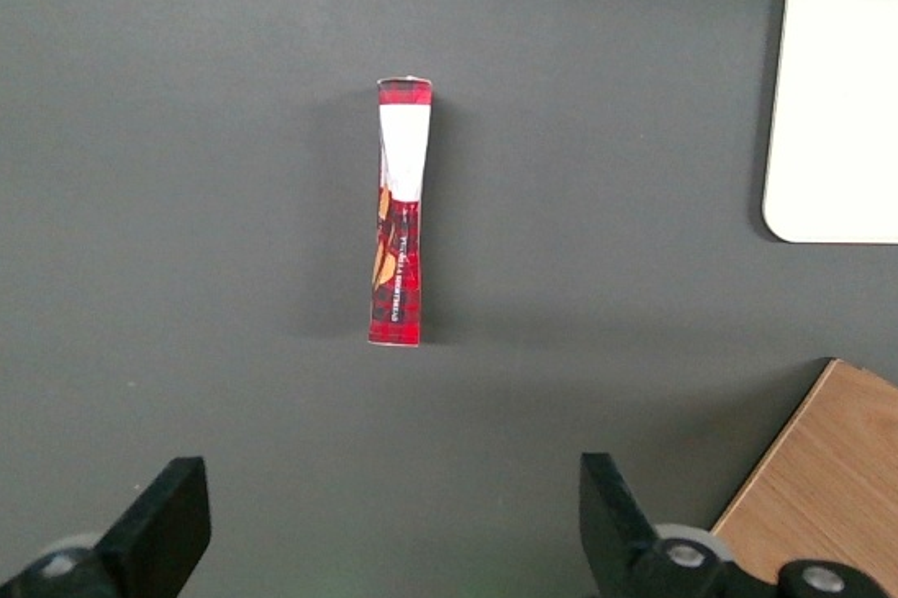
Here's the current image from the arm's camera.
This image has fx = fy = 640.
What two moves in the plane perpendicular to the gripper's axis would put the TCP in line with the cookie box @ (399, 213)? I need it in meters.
To center the cookie box @ (399, 213) on the tool axis, the gripper moves 0.014 m to the left and 0.031 m up.
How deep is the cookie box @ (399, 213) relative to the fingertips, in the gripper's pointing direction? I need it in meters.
The forward distance from the fingertips along the approach axis to the cookie box @ (399, 213) is 0.336 m.
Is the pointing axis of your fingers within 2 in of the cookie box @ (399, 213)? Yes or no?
Yes.
